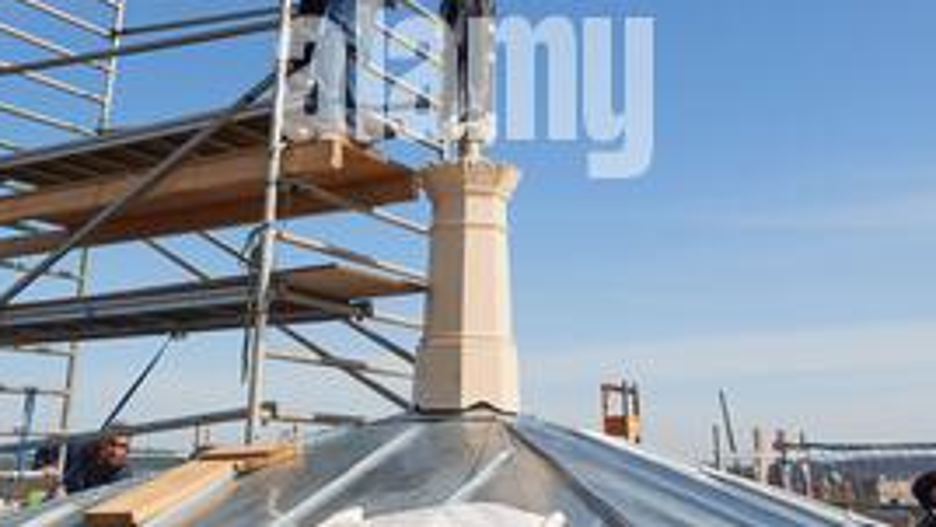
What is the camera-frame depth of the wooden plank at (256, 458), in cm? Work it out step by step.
Edges: (196, 460), (302, 448)
Actual size across the line of sight ≈ 39.2 cm
Size in the image = √((302 − 196)² + (460 − 448)²) = 107 px
Focal length ≈ 1020 px
Depth = focal length × actual size ÷ size in the image = 1020 × 39.2 ÷ 107 = 373.7 cm
